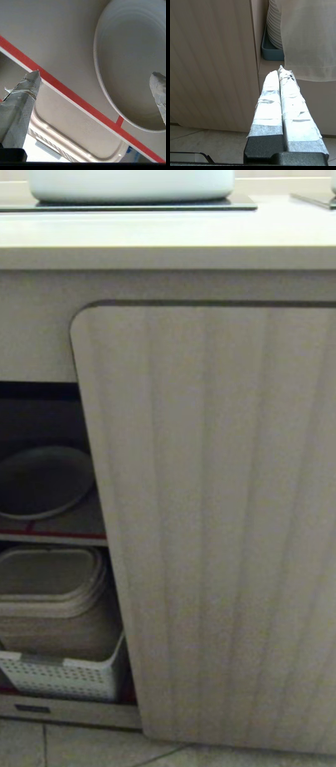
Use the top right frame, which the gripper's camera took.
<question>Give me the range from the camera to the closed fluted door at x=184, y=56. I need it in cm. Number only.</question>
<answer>42</answer>
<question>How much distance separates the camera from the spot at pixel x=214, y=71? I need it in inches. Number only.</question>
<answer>17</answer>
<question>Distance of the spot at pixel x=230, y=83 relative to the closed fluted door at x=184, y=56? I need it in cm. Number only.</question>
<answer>14</answer>
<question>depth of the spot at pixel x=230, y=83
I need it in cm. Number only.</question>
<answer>47</answer>
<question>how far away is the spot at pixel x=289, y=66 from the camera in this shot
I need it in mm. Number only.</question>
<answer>438</answer>
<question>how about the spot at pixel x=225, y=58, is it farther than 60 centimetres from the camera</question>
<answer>no</answer>
